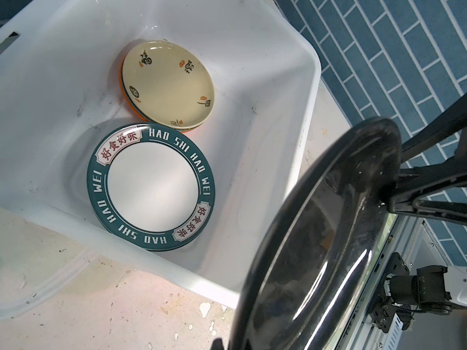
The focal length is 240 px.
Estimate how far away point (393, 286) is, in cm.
56.7
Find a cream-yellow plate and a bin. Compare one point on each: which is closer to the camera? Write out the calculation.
Cream-yellow plate: pixel (167, 84), depth ~ 40.2 cm
Bin: pixel (44, 86), depth ~ 24.0 cm
Compare the depths: 24.0 < 40.2
Closer to the camera: bin
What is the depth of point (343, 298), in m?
0.16
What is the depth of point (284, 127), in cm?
39.1
